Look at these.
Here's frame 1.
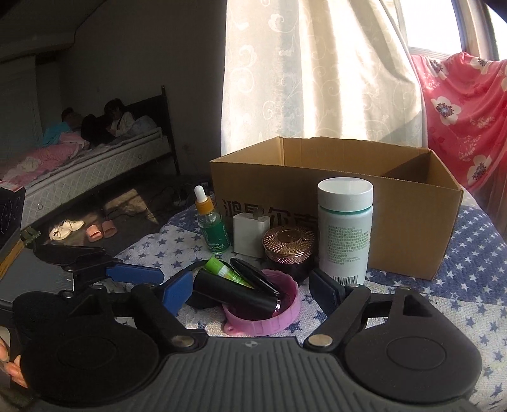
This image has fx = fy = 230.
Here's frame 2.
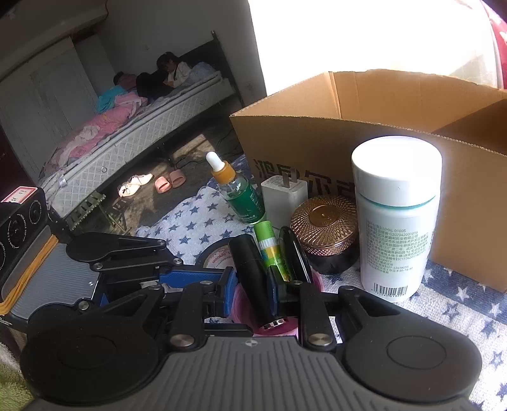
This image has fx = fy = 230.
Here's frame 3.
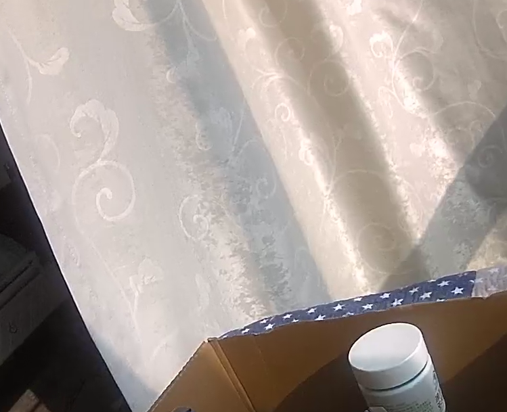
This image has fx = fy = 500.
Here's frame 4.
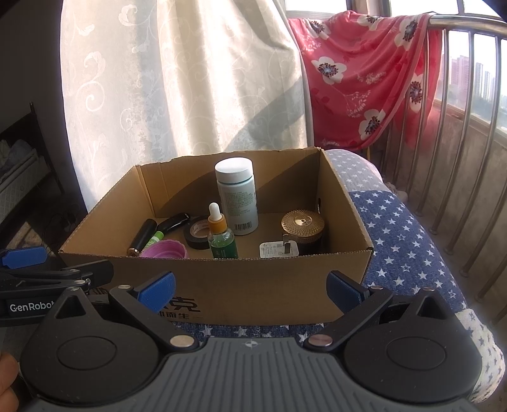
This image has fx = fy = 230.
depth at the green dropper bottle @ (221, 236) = 0.269 m
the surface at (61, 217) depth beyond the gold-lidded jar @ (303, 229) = 1.104 m
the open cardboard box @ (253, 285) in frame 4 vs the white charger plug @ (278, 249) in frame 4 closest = The open cardboard box
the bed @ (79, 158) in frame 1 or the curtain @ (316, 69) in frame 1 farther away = The bed
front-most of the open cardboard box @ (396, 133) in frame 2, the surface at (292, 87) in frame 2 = The open cardboard box @ (396, 133) in frame 2
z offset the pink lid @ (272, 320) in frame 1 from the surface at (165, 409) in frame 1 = 0.137 m
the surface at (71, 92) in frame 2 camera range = 2.477 m
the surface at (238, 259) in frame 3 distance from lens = 0.723 m
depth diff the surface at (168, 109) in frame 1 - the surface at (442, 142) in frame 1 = 1.124 m
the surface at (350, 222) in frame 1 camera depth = 0.170 m
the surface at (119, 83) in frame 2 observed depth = 2.199 m
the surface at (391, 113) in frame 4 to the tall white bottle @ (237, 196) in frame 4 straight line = 1.059 m
